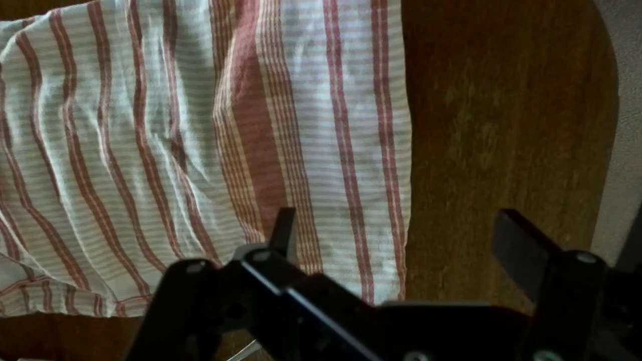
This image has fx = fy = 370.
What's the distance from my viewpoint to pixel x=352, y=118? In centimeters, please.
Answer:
It's roughly 24.1 centimeters from the lens.
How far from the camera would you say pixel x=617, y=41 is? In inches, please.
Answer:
The camera is 9.0 inches from pixel x=617, y=41.
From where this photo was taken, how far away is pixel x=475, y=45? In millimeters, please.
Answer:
Close to 241 millimeters.
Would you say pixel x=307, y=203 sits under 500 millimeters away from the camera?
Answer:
yes
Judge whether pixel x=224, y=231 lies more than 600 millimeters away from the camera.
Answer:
no
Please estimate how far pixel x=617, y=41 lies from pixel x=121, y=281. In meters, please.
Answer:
0.413 meters
